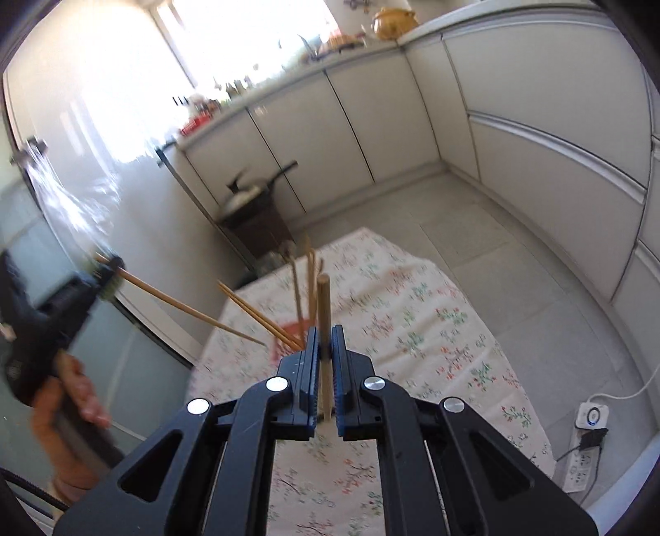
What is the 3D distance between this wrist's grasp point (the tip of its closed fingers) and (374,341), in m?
0.306

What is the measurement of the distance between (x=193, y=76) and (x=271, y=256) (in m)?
1.597

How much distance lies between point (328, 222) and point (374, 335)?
101.9cm

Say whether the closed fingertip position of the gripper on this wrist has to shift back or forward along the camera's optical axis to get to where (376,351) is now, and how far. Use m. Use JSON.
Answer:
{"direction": "forward", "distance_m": 0.269}

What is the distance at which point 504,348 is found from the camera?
20.05 inches

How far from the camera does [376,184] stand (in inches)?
50.35

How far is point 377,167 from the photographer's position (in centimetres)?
121.7

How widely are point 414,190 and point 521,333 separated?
93.6cm

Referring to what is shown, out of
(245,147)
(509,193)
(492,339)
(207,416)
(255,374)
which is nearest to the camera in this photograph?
(207,416)

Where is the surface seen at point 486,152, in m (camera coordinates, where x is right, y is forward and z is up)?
(0.592, 0.723, 0.444)

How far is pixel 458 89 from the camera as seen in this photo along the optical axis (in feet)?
2.148

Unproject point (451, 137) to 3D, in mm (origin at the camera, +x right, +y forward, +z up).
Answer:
(570, 928, 614)

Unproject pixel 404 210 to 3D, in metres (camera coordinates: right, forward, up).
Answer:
(0.370, 1.141, 0.297)

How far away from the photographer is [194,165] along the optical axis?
1099 mm

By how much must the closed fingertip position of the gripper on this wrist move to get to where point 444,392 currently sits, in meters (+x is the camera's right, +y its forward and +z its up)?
(0.163, 0.167, -0.129)

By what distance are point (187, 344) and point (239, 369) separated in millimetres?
223

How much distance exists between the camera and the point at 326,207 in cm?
134.8

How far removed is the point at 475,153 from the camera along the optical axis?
80.5 cm

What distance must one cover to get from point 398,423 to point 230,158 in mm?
1310

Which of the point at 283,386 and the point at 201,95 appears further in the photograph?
the point at 201,95

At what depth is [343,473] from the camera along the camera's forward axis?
26.8 cm

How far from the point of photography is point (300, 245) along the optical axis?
1.285 m

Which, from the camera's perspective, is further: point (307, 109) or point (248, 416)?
point (307, 109)

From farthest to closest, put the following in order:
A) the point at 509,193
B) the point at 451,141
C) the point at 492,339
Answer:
the point at 451,141
the point at 509,193
the point at 492,339

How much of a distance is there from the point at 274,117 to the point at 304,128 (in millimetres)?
155

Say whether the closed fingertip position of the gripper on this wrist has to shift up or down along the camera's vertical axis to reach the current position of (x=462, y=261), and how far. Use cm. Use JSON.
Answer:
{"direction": "up", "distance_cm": 7.6}

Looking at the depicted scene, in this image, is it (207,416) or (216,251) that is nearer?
(207,416)
